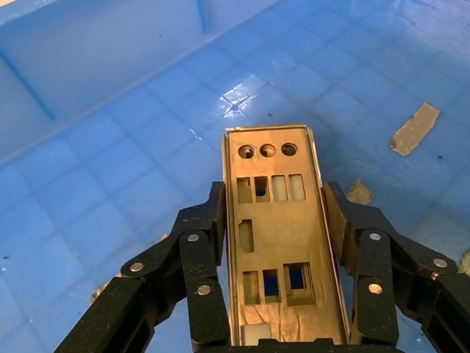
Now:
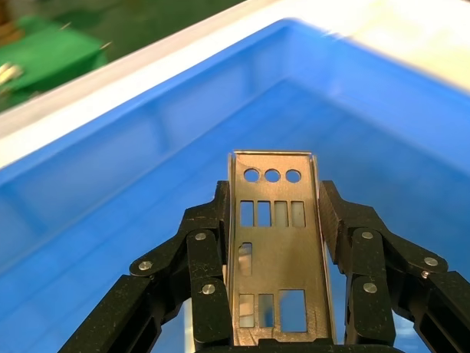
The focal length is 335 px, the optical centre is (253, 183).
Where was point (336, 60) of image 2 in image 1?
out of view
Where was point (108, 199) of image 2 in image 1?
[133, 85]
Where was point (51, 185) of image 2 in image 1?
[56, 49]
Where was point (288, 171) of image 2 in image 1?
moved
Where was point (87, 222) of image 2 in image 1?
[107, 111]
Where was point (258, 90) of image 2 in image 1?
out of view
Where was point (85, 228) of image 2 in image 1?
[104, 117]
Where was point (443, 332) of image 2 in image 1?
on the gripper
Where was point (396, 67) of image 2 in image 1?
out of view
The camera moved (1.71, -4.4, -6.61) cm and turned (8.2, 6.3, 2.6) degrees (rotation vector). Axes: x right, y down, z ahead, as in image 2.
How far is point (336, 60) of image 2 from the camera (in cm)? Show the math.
Match in image 1: out of view, so can't triangulate
Depth ≈ 34.4 cm
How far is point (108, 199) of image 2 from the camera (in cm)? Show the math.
Match in image 1: (133, 85)
Lens distortion: small
Without the rotation = (133, 85) rotated by (-8.2, -6.3, -2.6) degrees = (91, 138)
Shift in y = 138 - 199 = -61 px
Pixels from centre = 138 - 183 = -45 px
Depth = (focal length × move down - pixels from centre × move ahead) / shift = (335 × (-4.4) - (-45) × (-6.61)) / (-61) = (-1474 - 297.45) / (-61) = -1771.45 / (-61) = 29.0 cm
